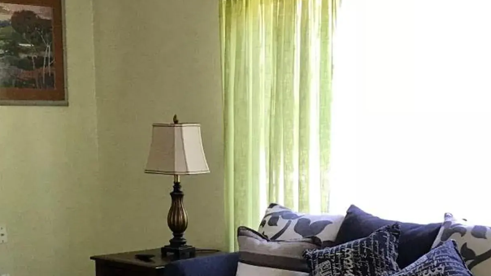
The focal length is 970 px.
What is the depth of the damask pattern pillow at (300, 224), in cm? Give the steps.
Endpoints: (260, 219), (338, 232)
Physical size ≈ 35.8 cm
Apparent size = √((338 - 260)² + (232 - 219)²) = 79 px
Distance from the camera = focal length × physical size / apparent size = 970 × 35.8 / 79 = 439.6 cm
